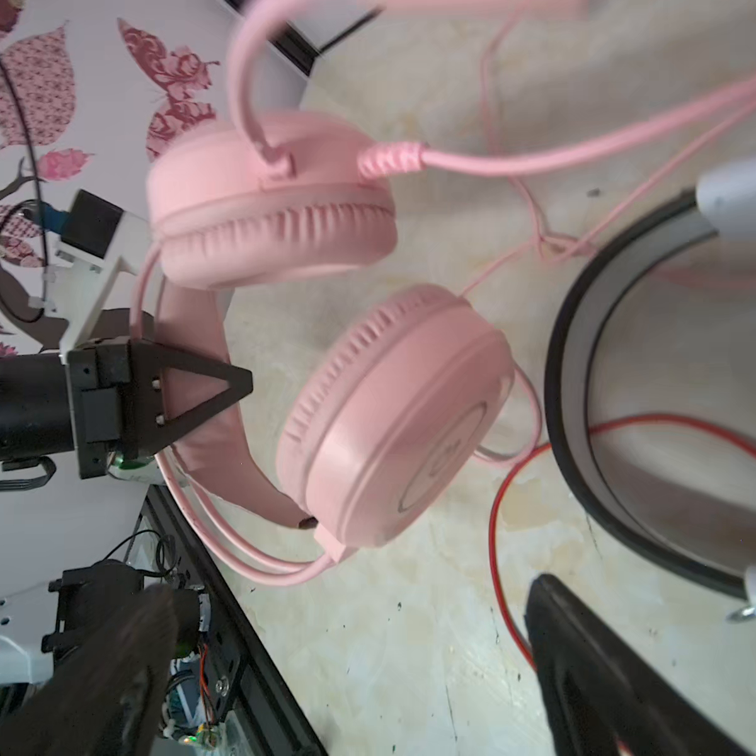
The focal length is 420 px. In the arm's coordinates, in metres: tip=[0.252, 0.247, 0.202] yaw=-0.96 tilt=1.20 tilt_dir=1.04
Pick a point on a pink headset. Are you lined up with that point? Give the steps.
Pink headset: at (268, 193)
Going straight down, the gripper lands at: (632, 612)
Offset right in the picture ≈ -0.005 m
Offset up in the picture ≈ 0.107 m
Picture right, in the arm's axes = (cos(yaw), sin(yaw)) = (cos(-0.96), sin(-0.96)) = (0.574, -0.819)
Picture up, in the arm's axes = (-sin(yaw), cos(yaw)) = (0.819, 0.574)
Move = offset right * picture right + offset up * picture up = -0.005 * (0.574, -0.819) + 0.107 * (0.819, 0.574) = (0.085, 0.066) m
Goal = tip + move = (0.252, 0.247) + (0.085, 0.066) = (0.337, 0.313) m
Length of the move = sqrt(0.085^2 + 0.066^2) = 0.108 m
Lined up (within 0.02 m)? 0.108 >= 0.02, so no
